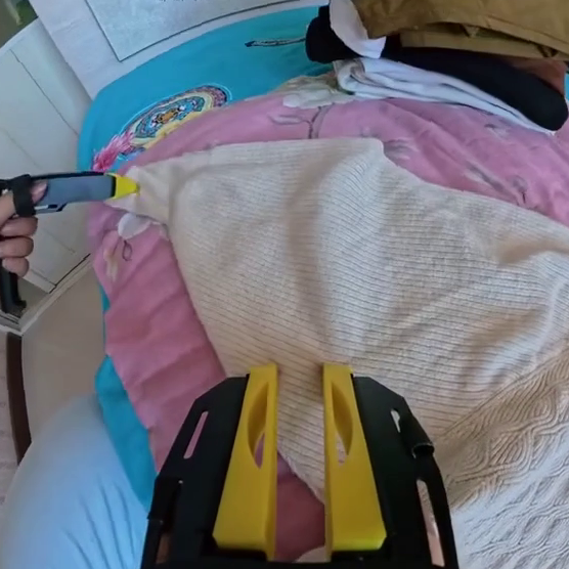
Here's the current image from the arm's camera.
Q: Verify: the spot at (120, 259) has smaller depth from the camera than the spot at (55, 297). Write 1 for yes and 0 for no.
A: 1
Q: So how far away from us is the spot at (188, 275) in this picture in inches? Leave out the unit.
A: 8.1
Q: Find the distance between the spot at (384, 368) and the spot at (120, 259). I need it in inches. Leave out the unit.
A: 10.1
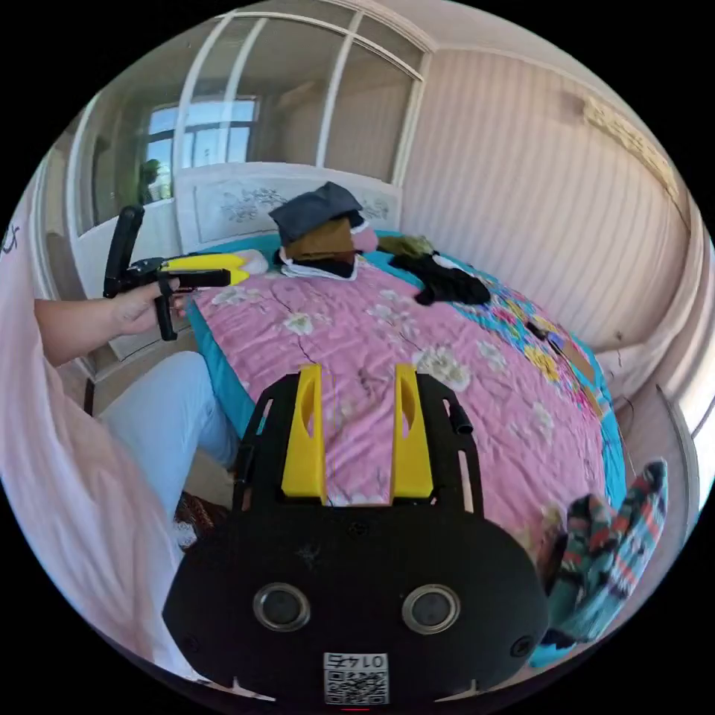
Q: Verify: the spot at (508, 382) has smaller depth from the camera than the spot at (523, 477). Write 1 for yes and 0 for no.
A: 0
Q: So how far away from us is the spot at (446, 288) in this picture in inches? Leave out the unit.
A: 36.1
Q: Find the distance between the spot at (354, 412) and the spot at (386, 315). I need it in inches. Leave out the unit.
A: 15.5
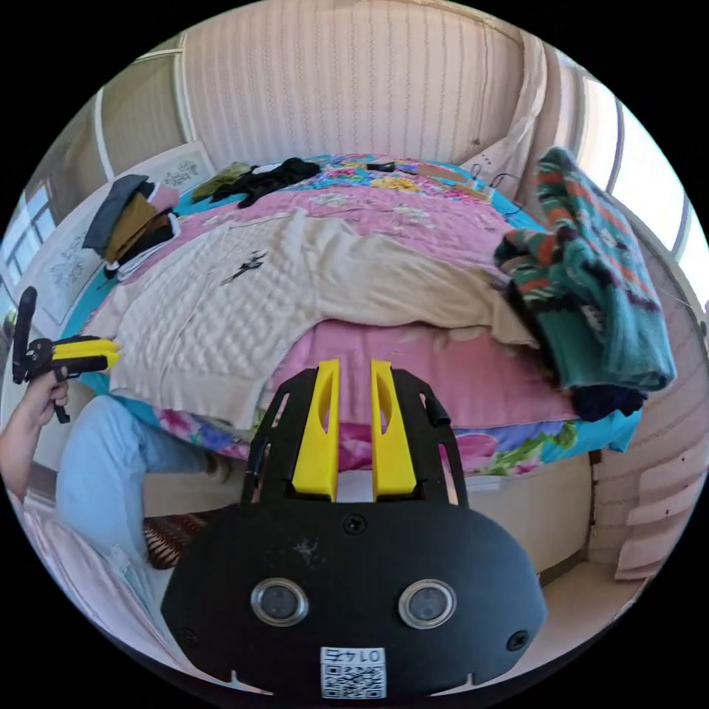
Q: Verify: the spot at (246, 367) has smaller depth from the camera than the spot at (499, 501). Write 1 for yes and 0 for no.
A: 1
Q: So how far away from us is the spot at (322, 262) in this picture in inches? Leave out the unit.
A: 13.4
Q: Find the distance between the spot at (272, 196) and the spot at (246, 367). I need it in inches. Leave out the unit.
A: 29.5
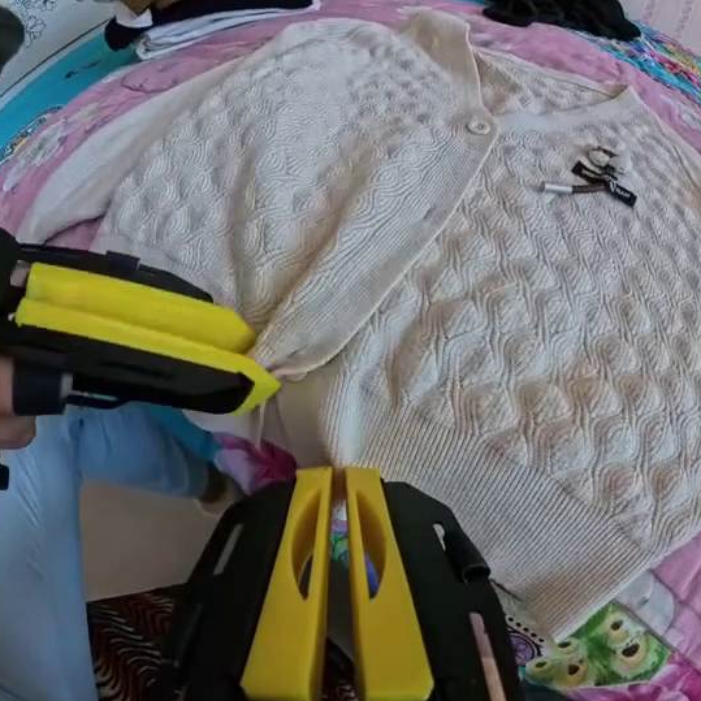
Q: Verify: the spot at (193, 483) has smaller depth from the camera than the spot at (245, 239). Write 1 for yes and 0 for no.
A: 0
Q: So how far away from us is the spot at (407, 628) in this picture in inches? Leave out the unit.
A: 2.2
Q: Find the distance between the spot at (98, 232) and the spot at (310, 181). I need it in inches. Leave out the unit.
A: 6.5
